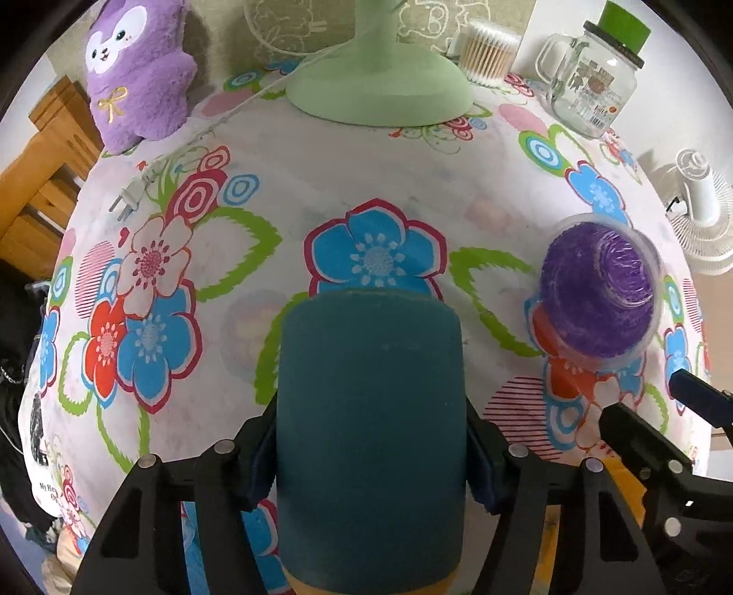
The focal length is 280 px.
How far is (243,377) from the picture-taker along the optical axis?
12.8 cm

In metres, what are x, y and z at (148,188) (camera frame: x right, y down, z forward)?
(-0.184, -0.109, 0.161)

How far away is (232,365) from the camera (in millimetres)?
129

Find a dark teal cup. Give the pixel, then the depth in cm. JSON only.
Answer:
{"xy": [371, 440], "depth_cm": 7.3}

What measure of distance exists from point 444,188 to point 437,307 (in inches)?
4.19

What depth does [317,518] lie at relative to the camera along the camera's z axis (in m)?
0.069

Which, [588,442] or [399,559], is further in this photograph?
[588,442]

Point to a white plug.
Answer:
[131, 197]

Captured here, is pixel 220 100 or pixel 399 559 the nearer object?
pixel 399 559

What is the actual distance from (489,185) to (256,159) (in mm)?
163

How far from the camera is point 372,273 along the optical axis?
0.470ft

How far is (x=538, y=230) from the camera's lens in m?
0.155

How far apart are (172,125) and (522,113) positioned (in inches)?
13.79

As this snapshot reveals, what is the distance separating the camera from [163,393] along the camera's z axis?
0.123 metres

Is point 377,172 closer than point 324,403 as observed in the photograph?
No

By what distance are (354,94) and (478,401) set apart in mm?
226

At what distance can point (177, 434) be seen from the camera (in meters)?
0.118

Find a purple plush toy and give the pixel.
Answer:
[138,73]

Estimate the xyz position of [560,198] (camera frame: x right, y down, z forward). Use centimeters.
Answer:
(14.7, -9.2, 16.5)

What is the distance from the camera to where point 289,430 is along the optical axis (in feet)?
0.269
